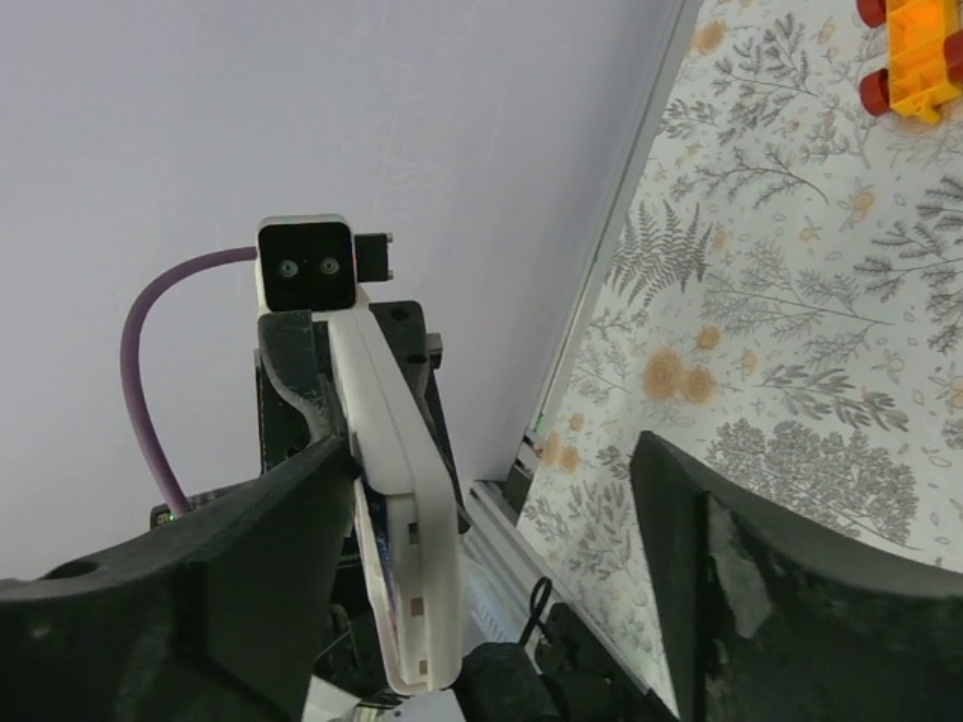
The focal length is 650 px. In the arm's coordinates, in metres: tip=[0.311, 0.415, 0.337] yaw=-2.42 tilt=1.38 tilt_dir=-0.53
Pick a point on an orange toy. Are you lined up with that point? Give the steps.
Orange toy: pixel (936, 53)
Spot straight below the gripper: (490, 448)
Gap right in the image: about 0.006 m
Gap up in the image: about 0.265 m
Image right, in the arm's axes = (cos(yaw), sin(yaw)) = (cos(-2.42), sin(-2.42)) = (-0.751, -0.661)
Image up, in the arm's axes = (-sin(yaw), cos(yaw)) = (0.661, -0.751)
Move = gap right * image right + gap up * image up = 0.006 * (-0.751, -0.661) + 0.265 * (0.661, -0.751) = (0.171, -0.203) m
Goal = tip + move = (0.311, 0.415) + (0.171, -0.203) = (0.482, 0.212) m
Distance to move = sqrt(0.171^2 + (-0.203)^2) = 0.265 m
Lined up (within 0.02 m)? 0.265 >= 0.02, so no
